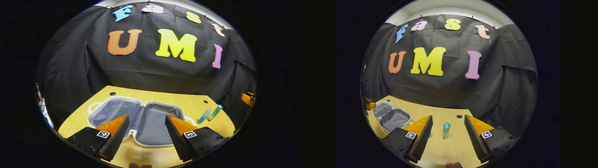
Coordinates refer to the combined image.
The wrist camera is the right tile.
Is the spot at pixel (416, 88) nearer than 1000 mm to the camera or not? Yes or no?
Yes.
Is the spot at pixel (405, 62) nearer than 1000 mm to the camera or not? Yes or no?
Yes.
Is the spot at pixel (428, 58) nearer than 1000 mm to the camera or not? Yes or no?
Yes.
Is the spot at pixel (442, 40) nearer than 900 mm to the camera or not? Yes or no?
Yes.
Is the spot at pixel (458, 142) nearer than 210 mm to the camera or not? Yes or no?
No.
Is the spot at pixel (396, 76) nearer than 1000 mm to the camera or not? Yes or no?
Yes.
